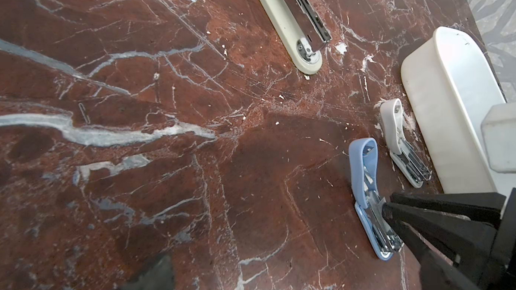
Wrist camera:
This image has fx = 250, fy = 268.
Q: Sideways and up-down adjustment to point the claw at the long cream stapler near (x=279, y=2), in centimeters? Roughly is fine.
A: left 1; up 8
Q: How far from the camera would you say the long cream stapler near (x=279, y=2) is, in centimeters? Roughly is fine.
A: 26
